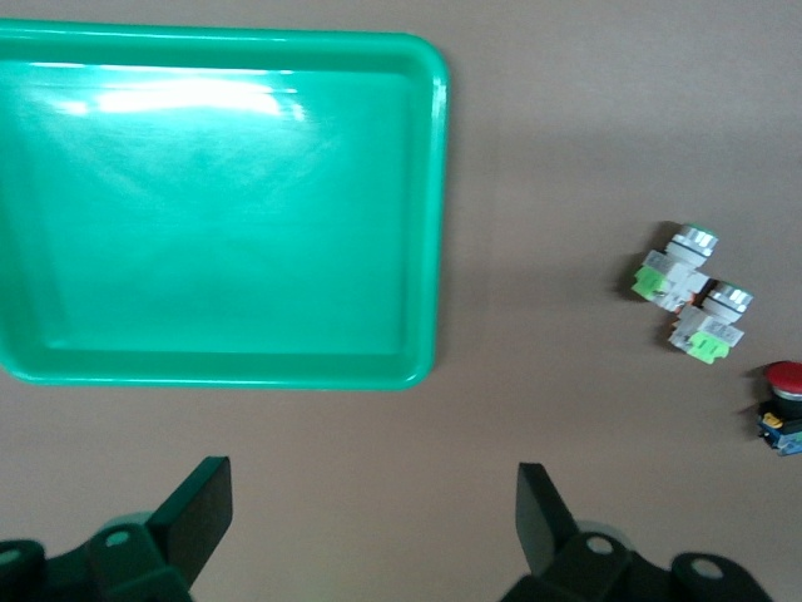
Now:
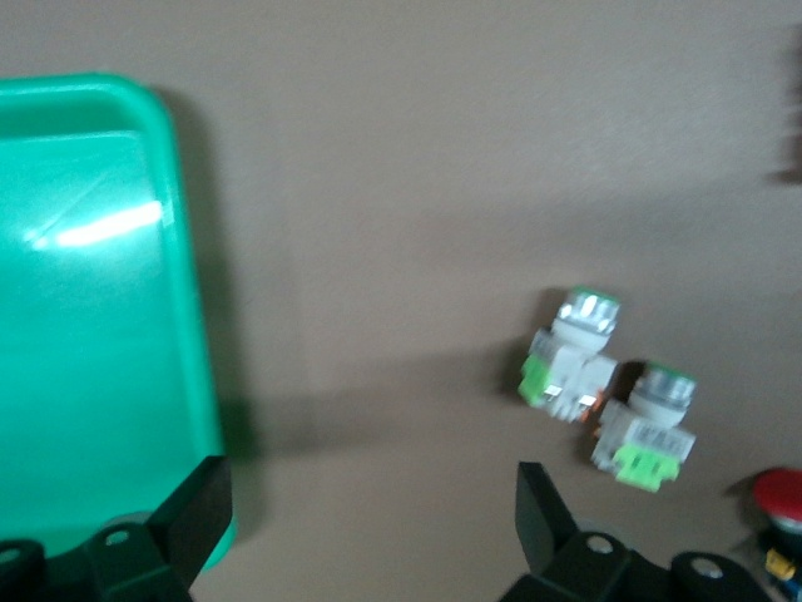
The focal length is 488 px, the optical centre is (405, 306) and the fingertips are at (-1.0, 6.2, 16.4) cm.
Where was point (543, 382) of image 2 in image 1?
[658, 284]
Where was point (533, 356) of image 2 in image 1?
[647, 267]
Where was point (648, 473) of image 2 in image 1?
[708, 351]
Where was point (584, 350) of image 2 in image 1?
[691, 265]
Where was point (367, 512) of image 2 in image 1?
[512, 361]
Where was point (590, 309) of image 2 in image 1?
[699, 238]
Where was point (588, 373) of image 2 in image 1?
[690, 281]
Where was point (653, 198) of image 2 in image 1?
[753, 165]
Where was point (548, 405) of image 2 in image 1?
[658, 300]
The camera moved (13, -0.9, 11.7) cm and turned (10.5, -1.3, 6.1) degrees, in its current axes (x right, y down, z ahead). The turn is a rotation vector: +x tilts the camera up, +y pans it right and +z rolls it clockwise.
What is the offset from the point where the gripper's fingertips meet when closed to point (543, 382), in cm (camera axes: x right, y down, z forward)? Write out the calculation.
In image 1: (658, 284)
Lens distortion: small
With the camera's turn undone = (658, 284) rotated by (-10.5, 1.3, -6.1) degrees = (674, 346)
Shift in x = 674 - 543 = 131 px
Pixels from centre = 674 - 405 = 269 px
Depth = (focal length · move right - pixels from centre · move ahead) / shift = (488 · 13 - 269 · 11.7) / 131 = (6344 - 3147.3) / 131 = 3196.7 / 131 = 24.4 cm
Right of the camera = (x - centre x) · depth / focal length = (543 - 405) · 24.4 / 488 = 6.9 cm
Down from the camera = (y - centre y) · depth / focal length = (382 - 306) · 24.4 / 488 = 3.8 cm
Offset = (right, down, depth) - fingertips = (6.9, 3.8, 24.4) - (-1.0, 6.2, 16.4) = (7.9, -2.4, 8.0) cm
Would closing now pinch that exact spot? no
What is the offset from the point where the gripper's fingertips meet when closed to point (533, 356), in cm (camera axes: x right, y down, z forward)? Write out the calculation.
In image 1: (647, 267)
Lens distortion: small
With the camera's turn undone = (647, 267) rotated by (-10.5, 1.3, -6.1) degrees = (659, 330)
Shift in x = 659 - 533 = 126 px
Pixels from centre = 659 - 405 = 254 px
Depth = (focal length · move right - pixels from centre · move ahead) / shift = (488 · 13 - 254 · 11.7) / 126 = (6344 - 2971.8) / 126 = 3372.2 / 126 = 26.8 cm
Right of the camera = (x - centre x) · depth / focal length = (533 - 405) · 26.8 / 488 = 7.0 cm
Down from the camera = (y - centre y) · depth / focal length = (356 - 306) · 26.8 / 488 = 2.7 cm
Offset = (right, down, depth) - fingertips = (7.0, 2.7, 26.8) - (-1.0, 6.2, 16.4) = (8.0, -3.5, 10.4) cm
Would closing now pinch that exact spot? no
